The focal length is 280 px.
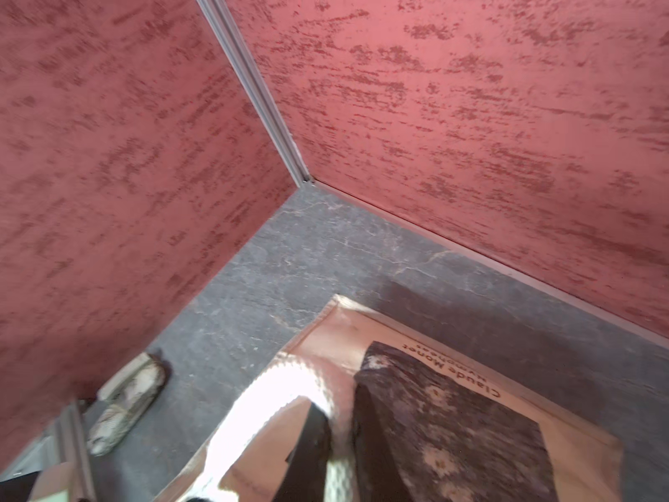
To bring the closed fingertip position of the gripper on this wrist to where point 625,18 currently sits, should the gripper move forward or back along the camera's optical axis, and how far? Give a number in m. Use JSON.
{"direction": "forward", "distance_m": 0.102}

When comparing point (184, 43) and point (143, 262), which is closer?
point (184, 43)

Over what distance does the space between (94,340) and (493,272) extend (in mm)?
820

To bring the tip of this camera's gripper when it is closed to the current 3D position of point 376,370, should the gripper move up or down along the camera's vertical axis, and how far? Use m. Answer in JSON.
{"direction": "down", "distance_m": 0.068}

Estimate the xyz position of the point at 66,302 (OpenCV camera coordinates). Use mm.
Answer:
(-521, 93, 552)

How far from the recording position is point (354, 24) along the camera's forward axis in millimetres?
357

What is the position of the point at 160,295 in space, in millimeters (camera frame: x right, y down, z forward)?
(-417, 100, 682)

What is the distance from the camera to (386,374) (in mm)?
291

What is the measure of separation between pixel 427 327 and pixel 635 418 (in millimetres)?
257

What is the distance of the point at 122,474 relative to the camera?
0.512m

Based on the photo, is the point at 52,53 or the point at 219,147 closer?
the point at 52,53

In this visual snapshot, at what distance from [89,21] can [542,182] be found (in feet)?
2.233

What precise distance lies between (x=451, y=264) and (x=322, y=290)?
0.833 ft

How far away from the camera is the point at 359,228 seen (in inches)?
25.20

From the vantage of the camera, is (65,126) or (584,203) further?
(65,126)

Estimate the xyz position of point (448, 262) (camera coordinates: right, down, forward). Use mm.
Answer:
(213, 19, 524)

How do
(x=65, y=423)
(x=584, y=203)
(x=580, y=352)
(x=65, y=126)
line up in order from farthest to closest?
(x=65, y=423)
(x=65, y=126)
(x=580, y=352)
(x=584, y=203)

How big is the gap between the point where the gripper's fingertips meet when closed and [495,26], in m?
0.325

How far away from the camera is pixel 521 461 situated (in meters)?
0.226

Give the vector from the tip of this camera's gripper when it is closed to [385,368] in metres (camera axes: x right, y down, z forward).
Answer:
(0.052, 0.066, 0.202)

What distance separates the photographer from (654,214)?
0.278 m

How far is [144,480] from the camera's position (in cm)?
49.2

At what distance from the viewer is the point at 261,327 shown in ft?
1.908

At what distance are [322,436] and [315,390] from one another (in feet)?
0.042

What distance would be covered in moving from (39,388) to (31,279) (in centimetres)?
23.7

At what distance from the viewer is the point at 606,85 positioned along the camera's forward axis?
0.232 meters

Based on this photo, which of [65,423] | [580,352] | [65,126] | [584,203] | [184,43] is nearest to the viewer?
[584,203]
